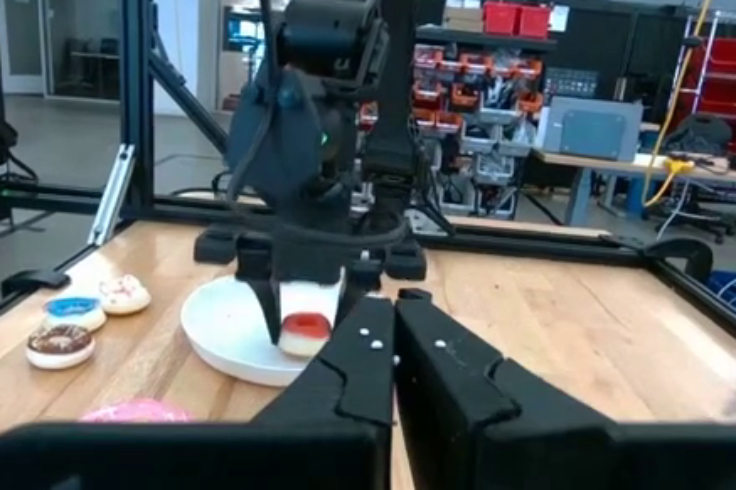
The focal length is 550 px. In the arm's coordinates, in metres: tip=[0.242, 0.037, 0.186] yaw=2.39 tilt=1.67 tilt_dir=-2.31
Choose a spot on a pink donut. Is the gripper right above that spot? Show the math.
Pink donut: at (142, 410)
Spot straight below the gripper: below the picture
Gap right in the picture ≈ -0.123 m
Gap up in the picture ≈ 0.196 m
Picture right, in the arm's axes = (cos(yaw), sin(yaw)) = (cos(2.39), sin(2.39)) = (-0.731, 0.683)
Picture up, in the arm's axes = (-sin(yaw), cos(yaw)) = (-0.683, -0.731)
Move = gap right · picture right + gap up · picture up = -0.123 · (-0.731, 0.683) + 0.196 · (-0.683, -0.731) = (-0.044, -0.227) m
Target = tip + move = (0.242, 0.037) + (-0.044, -0.227) = (0.198, -0.190) m
Distance to move = √((-0.044)² + (-0.227)²) = 0.231 m
Lined up (within 0.02 m)? 0.231 ≥ 0.02, so no
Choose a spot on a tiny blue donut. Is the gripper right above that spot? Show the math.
Tiny blue donut: at (74, 308)
Spot straight below the gripper: below the picture
Gap right in the picture ≈ -0.235 m
Gap up in the picture ≈ 0.340 m
Picture right, in the arm's axes = (cos(yaw), sin(yaw)) = (cos(2.39), sin(2.39)) = (-0.731, 0.683)
Picture up, in the arm's axes = (-sin(yaw), cos(yaw)) = (-0.683, -0.731)
Move = gap right · picture right + gap up · picture up = -0.235 · (-0.731, 0.683) + 0.340 · (-0.683, -0.731) = (-0.060, -0.409) m
Target = tip + move = (0.242, 0.037) + (-0.060, -0.409) = (0.182, -0.372) m
Distance to move = √((-0.060)² + (-0.409)²) = 0.413 m
Lined up (within 0.02 m)? 0.413 ≥ 0.02, so no
